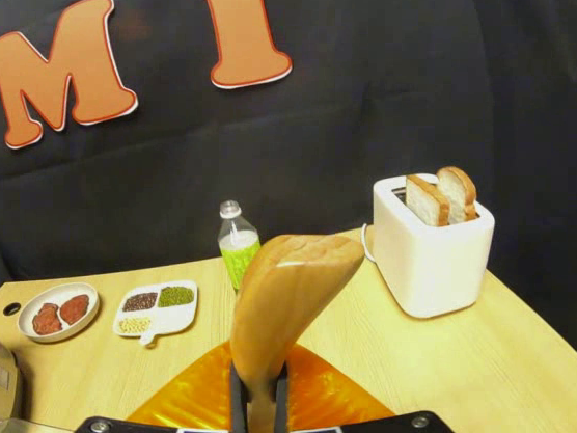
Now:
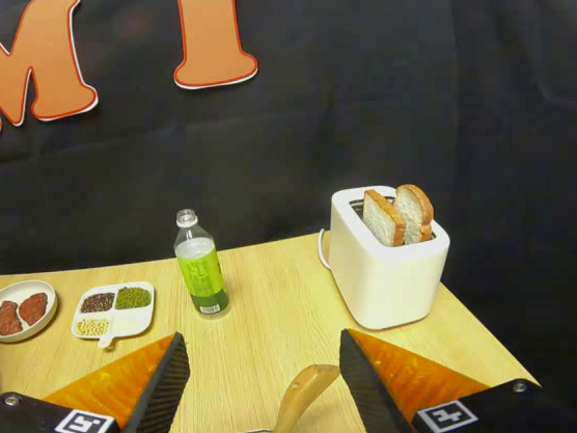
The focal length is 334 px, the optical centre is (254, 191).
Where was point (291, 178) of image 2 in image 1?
[330, 171]
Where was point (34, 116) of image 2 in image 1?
[75, 121]
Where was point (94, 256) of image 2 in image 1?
[137, 258]
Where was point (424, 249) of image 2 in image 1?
[470, 228]
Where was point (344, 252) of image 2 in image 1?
[388, 240]
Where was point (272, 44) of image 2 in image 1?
[303, 41]
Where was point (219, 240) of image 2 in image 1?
[262, 233]
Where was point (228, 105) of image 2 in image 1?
[265, 102]
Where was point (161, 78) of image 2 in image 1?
[198, 79]
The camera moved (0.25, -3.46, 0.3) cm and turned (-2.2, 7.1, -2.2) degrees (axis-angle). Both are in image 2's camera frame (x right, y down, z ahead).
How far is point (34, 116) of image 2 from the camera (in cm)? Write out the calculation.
In image 1: (75, 121)
Lens distortion: too large to triangulate
Estimated depth ≈ 56.2 cm
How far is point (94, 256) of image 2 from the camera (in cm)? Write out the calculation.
In image 1: (137, 258)
Lens distortion: too large to triangulate
Estimated depth ≈ 71.5 cm
